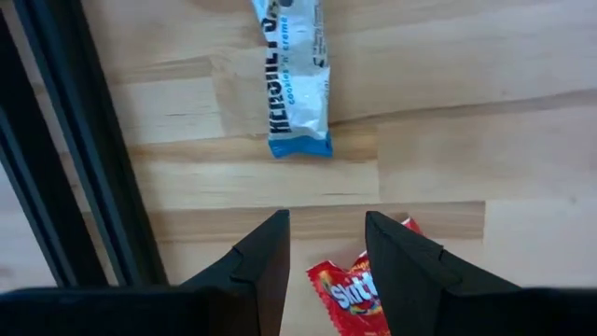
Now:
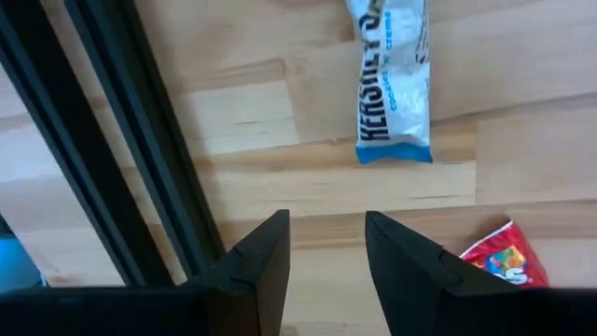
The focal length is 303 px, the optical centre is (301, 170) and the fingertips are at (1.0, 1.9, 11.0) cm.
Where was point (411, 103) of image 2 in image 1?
[309, 100]
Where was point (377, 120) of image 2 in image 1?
[279, 113]
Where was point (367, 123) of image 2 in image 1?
[273, 116]
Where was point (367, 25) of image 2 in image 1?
[266, 28]
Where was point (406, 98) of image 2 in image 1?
[303, 94]
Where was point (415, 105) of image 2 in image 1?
[312, 102]
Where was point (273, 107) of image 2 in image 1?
[201, 101]
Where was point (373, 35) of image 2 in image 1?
[271, 37]
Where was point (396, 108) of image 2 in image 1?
[294, 103]
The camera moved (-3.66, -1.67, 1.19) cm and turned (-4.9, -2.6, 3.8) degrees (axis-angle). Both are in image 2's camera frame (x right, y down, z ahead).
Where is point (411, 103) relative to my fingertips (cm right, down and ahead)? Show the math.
Same point in image 1: (309, 100)
Lens distortion: small
With the camera's turn undone = (309, 100) rotated by (4.9, 2.6, -3.8) degrees = (317, 71)
Parallax in x = 317 - 411 = -94 px
Pixels from centre = 317 - 301 = 16 px
Depth = (focal length · move right - pixels from centre · move ahead) / parallax = (303 · (-3.66) - 16 · 1.19) / (-94) = (-1108.98 - 19.04) / (-94) = -1128.02 / (-94) = 12.0 cm
Right of the camera = (x - centre x) · depth / focal length = (411 - 301) · 12.0 / 303 = 4.4 cm
Down from the camera = (y - centre y) · depth / focal length = (103 - 170) · 12.0 / 303 = -2.7 cm
Offset = (right, down, depth) - fingertips = (4.4, -2.7, 12.0) - (1.0, 1.9, 11.0) = (3.4, -4.6, 1.0) cm
Is that point where the fingertips would close? no
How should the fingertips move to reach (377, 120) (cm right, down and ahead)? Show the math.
Same point in image 1: (279, 113)
Lens distortion: small
With the camera's turn undone = (279, 113) rotated by (4.9, 2.6, -3.8) degrees = (288, 87)
Parallax in x = 288 - 377 = -89 px
Pixels from centre = 288 - 301 = -13 px
Depth = (focal length · move right - pixels from centre · move ahead) / parallax = (303 · (-3.66) - (-13) · 1.19) / (-89) = (-1108.98 - (-15.47)) / (-89) = -1093.51 / (-89) = 12.3 cm
Right of the camera = (x - centre x) · depth / focal length = (377 - 301) · 12.3 / 303 = 3.1 cm
Down from the camera = (y - centre y) · depth / focal length = (120 - 170) · 12.3 / 303 = -2.0 cm
Offset = (right, down, depth) - fingertips = (3.1, -2.0, 12.3) - (1.0, 1.9, 11.0) = (2.1, -3.9, 1.3) cm
Is that point where the fingertips would close? no
